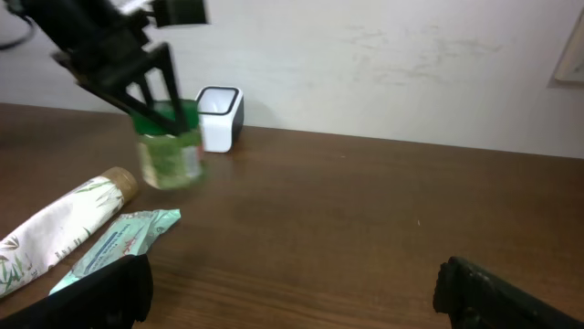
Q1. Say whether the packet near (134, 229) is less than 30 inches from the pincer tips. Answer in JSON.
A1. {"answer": true}

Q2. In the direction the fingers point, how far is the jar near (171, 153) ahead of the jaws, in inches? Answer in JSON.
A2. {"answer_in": 7.8}

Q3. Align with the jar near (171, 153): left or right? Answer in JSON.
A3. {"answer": "left"}

